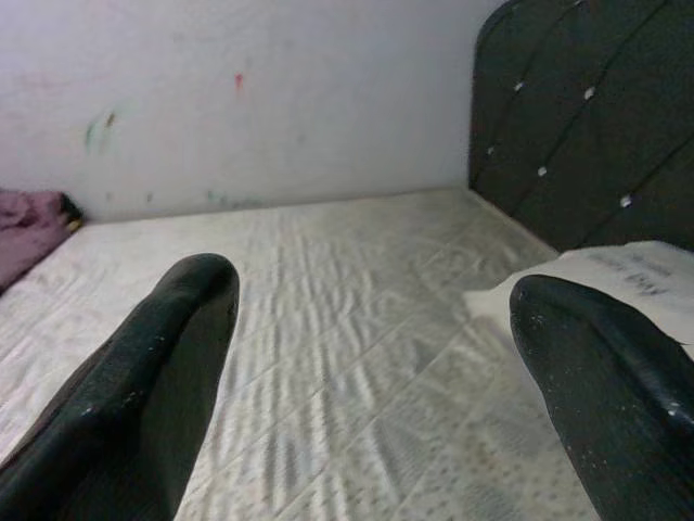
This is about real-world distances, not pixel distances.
Distance (the point at (210, 344), the point at (370, 503)): 19.2in.
Distance (the point at (235, 452), the point at (617, 178)): 30.9in.
closer: the point at (525, 79) or the point at (617, 178): The point at (617, 178).
camera-to-point at (210, 344) distance: 3.4in.
the point at (273, 376) vs the point at (370, 503) depth delta: 7.9in.
the point at (235, 452)/the point at (397, 310) farther from lens: The point at (397, 310).
